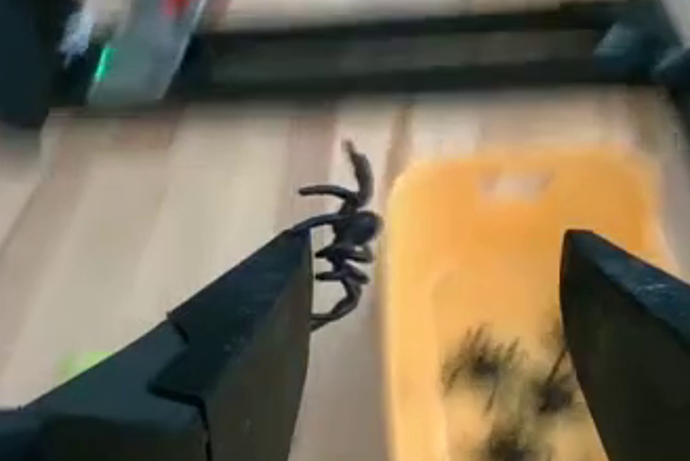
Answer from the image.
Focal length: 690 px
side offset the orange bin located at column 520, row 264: 0.047 meters to the right
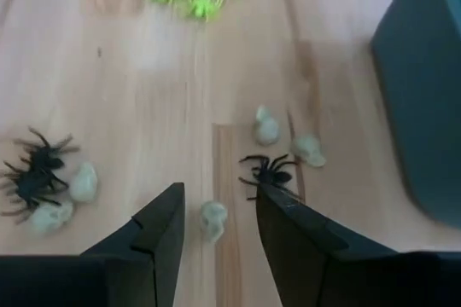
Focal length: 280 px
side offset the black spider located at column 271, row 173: 0.025 meters to the right
